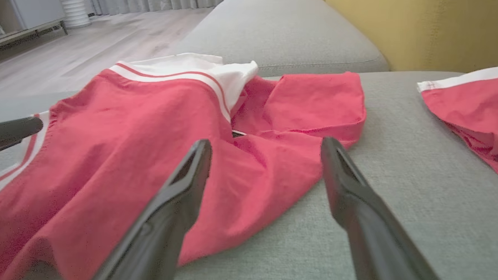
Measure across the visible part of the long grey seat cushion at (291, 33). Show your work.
Real span ≈ 48.7 cm
Edge pixels: (185, 38), (358, 30)
Span in the image = √((358 − 185)² + (38 − 30)²) = 173 px
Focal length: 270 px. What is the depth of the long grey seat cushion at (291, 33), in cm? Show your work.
Distance = focal length × real span / span in the image = 270 × 48.7 / 173 = 76.0 cm
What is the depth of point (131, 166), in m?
0.18
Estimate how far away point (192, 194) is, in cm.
8.4
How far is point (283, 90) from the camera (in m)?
0.29
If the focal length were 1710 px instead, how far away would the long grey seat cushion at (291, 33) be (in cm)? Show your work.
Distance = focal length × real span / span in the image = 1710 × 48.7 / 173 = 481.4 cm
